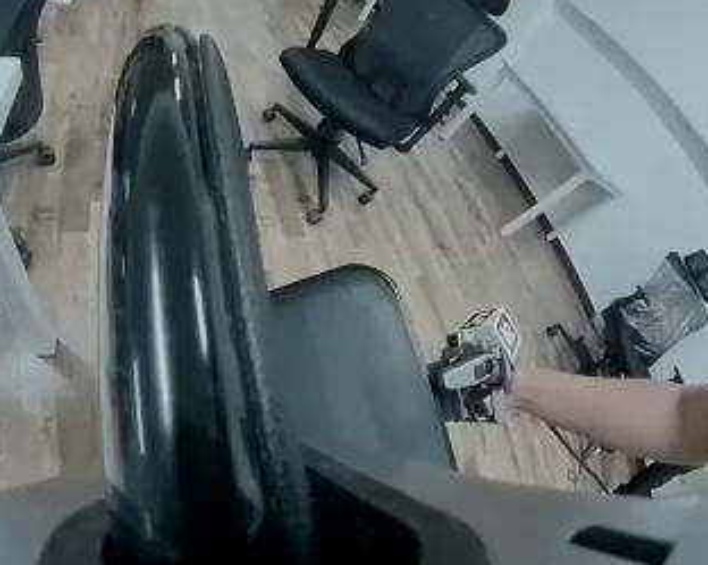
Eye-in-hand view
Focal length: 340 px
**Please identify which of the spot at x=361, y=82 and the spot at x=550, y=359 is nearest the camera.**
spot at x=361, y=82

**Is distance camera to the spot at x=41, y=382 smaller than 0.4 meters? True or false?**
False.

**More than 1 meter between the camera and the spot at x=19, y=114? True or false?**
False.

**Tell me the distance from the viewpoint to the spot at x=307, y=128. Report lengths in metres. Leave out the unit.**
1.48

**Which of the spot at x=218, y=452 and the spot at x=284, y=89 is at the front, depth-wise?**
spot at x=218, y=452

